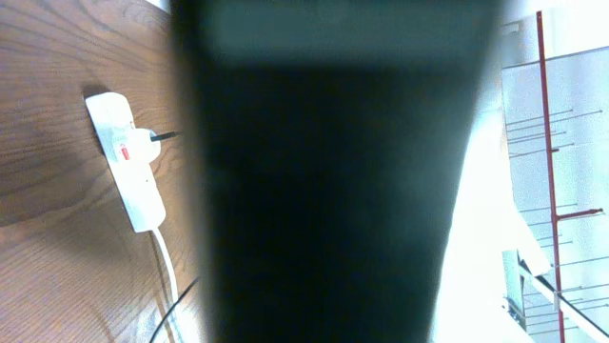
The nearer to the camera, of pixel 62,287 and pixel 115,128, is pixel 62,287.
Relative to the camera, pixel 560,306 sits at a depth of 282.2 cm.
The distance from the camera to pixel 517,38 is 263.6 cm.
From where the picture was taken, pixel 68,281 is about 33.6 cm away.
The direct distance between pixel 62,287 and pixel 560,306 works out to 378.0 cm.
The depth at pixel 15,251 is 29.0 cm.
The distance between the lens and pixel 166,68 is 68.0 cm.
